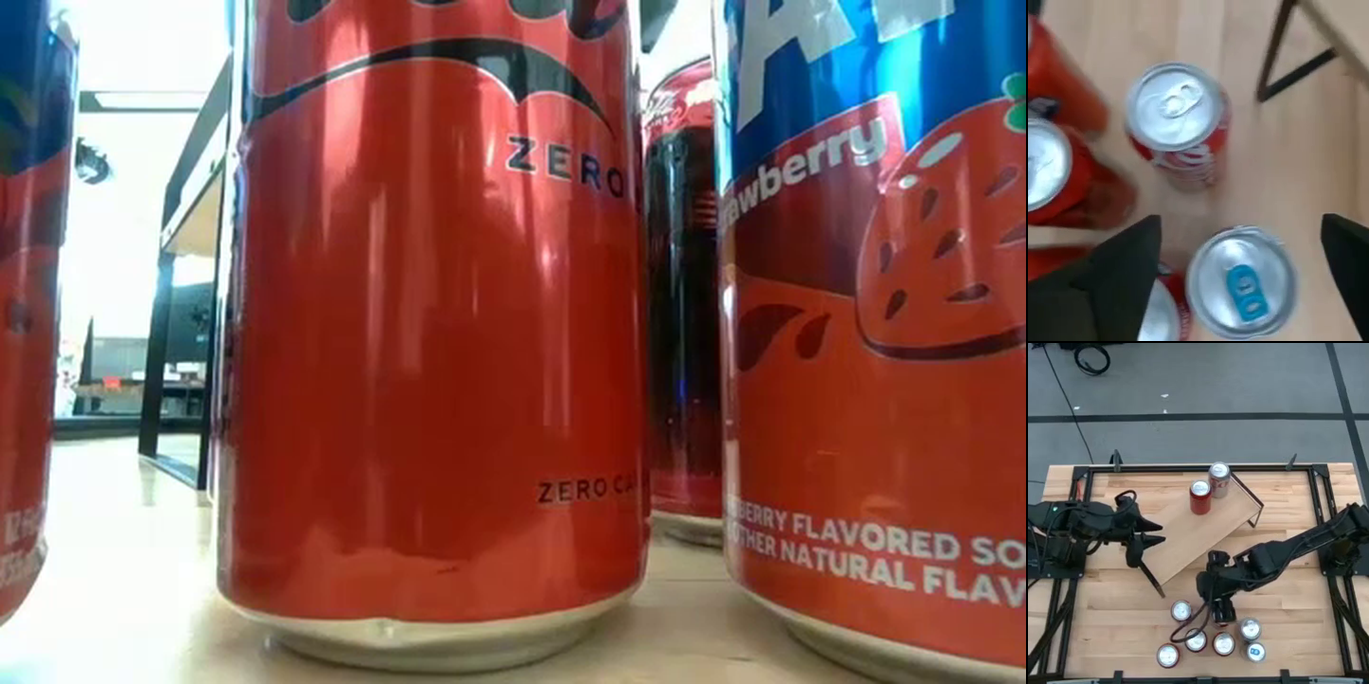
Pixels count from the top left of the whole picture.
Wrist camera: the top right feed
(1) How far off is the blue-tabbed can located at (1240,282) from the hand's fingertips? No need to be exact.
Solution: Distance from the claw tips to the blue-tabbed can located at (1240,282) is estimated at 2 in.
